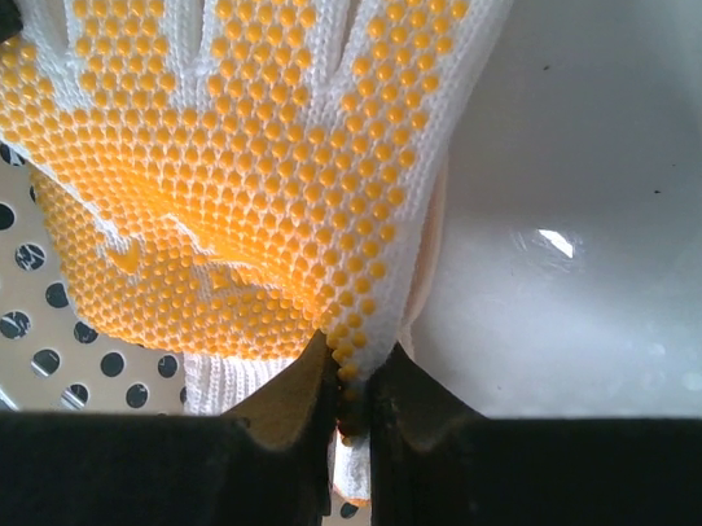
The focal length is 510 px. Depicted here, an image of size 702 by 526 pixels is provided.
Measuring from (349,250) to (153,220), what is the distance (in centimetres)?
5.7

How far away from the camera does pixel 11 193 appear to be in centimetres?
13.3

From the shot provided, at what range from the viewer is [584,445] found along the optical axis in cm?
3.1

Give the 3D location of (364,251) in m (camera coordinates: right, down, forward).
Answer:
(0.003, -0.002, 0.096)

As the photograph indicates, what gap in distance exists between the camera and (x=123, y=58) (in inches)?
4.00

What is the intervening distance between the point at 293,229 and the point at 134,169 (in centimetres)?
3.9

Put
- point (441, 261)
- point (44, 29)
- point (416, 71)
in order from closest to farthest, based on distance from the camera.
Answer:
point (416, 71)
point (44, 29)
point (441, 261)

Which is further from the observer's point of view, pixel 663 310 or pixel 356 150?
pixel 663 310

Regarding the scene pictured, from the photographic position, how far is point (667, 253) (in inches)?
5.00

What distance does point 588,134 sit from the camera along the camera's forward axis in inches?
4.71

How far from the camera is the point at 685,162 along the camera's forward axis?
0.374ft

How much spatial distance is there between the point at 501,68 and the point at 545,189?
33 millimetres

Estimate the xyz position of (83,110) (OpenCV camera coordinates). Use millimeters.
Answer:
(-57, -32, 109)

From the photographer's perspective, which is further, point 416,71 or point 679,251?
point 679,251

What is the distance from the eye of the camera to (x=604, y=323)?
146mm

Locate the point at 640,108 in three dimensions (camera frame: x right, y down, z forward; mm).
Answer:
(66, -35, 112)

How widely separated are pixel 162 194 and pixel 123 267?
0.115 feet

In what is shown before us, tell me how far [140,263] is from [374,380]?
0.240 feet

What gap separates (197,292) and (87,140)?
0.045 m

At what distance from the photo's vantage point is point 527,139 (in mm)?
127

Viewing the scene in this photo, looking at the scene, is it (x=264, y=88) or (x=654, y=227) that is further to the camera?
(x=654, y=227)

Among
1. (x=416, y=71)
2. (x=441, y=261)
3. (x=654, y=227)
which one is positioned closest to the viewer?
(x=416, y=71)

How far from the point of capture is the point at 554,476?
0.099ft
